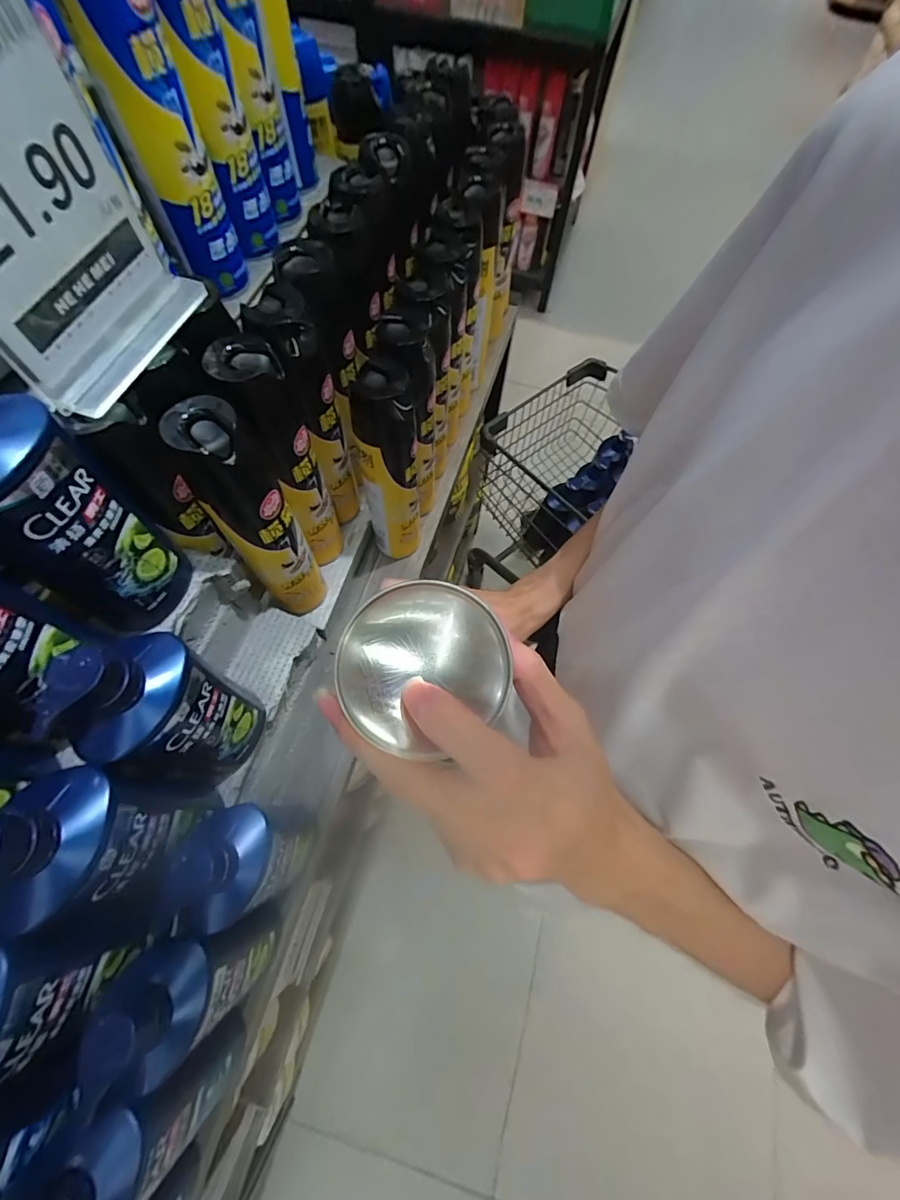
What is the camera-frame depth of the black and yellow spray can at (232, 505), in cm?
44.9
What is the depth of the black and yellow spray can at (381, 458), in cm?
53.9
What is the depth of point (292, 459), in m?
0.450
